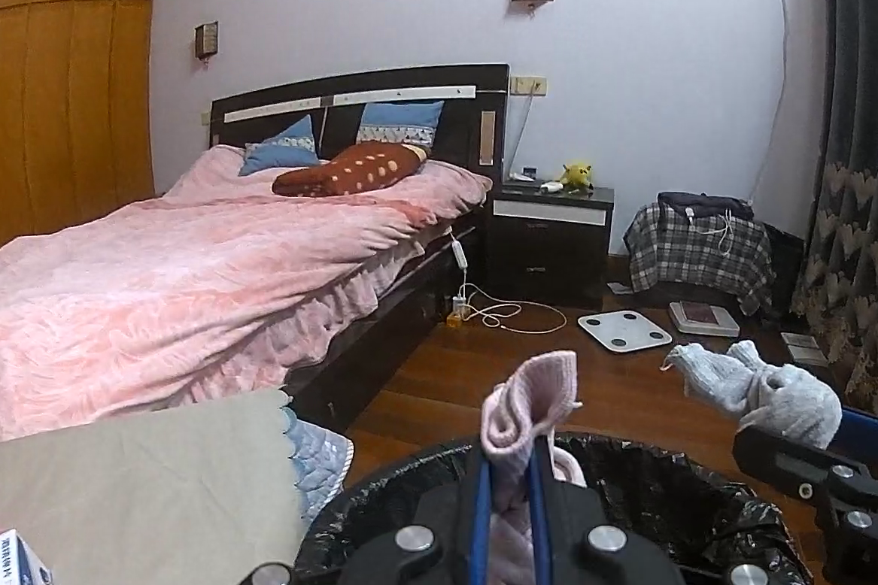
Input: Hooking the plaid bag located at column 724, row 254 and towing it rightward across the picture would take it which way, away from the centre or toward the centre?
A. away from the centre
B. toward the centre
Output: A.
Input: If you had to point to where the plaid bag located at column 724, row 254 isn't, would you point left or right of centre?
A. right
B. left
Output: B.
